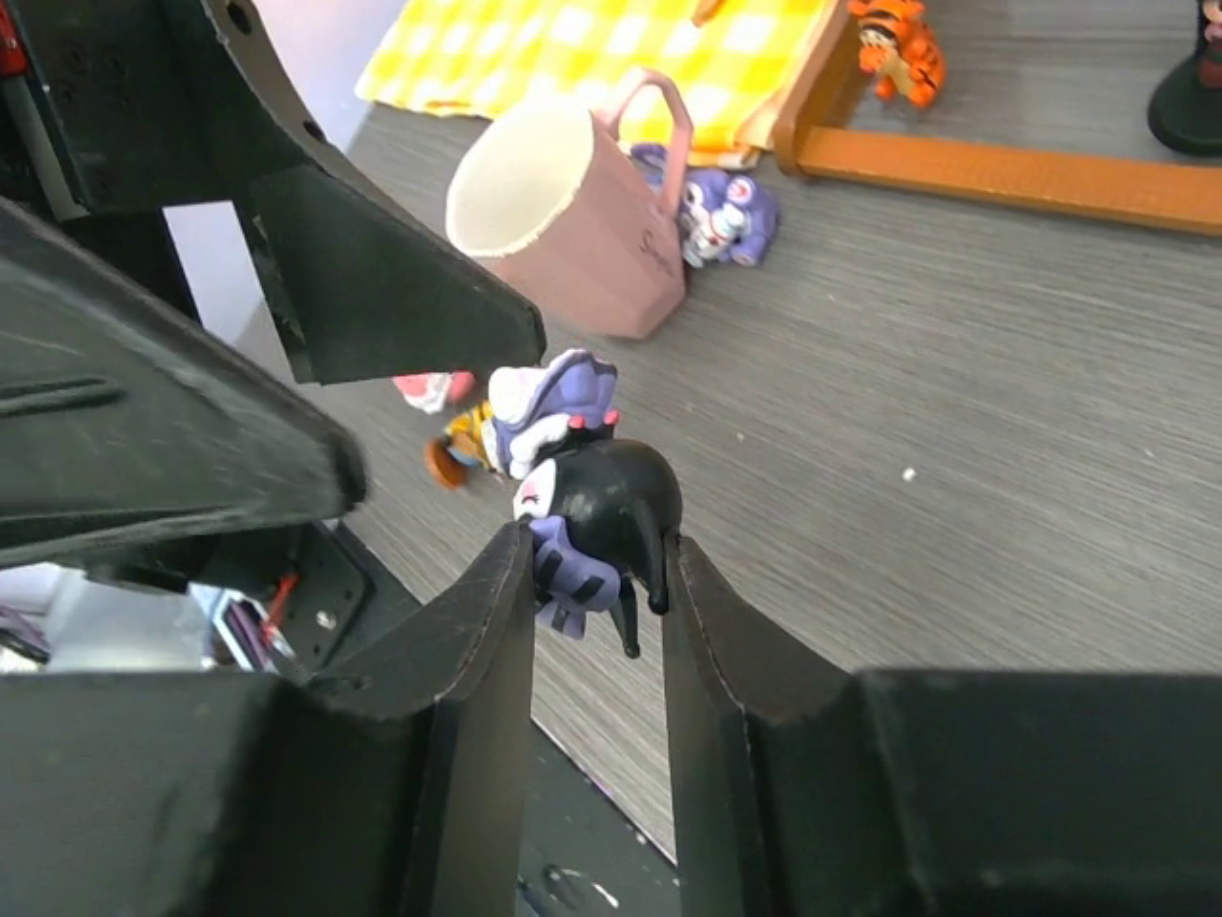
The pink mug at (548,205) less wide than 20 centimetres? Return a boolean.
True
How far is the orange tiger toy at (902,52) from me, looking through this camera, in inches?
12.3 inches
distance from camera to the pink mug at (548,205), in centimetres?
31.7 centimetres
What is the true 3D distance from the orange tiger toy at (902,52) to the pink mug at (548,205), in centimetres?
16.2 centimetres
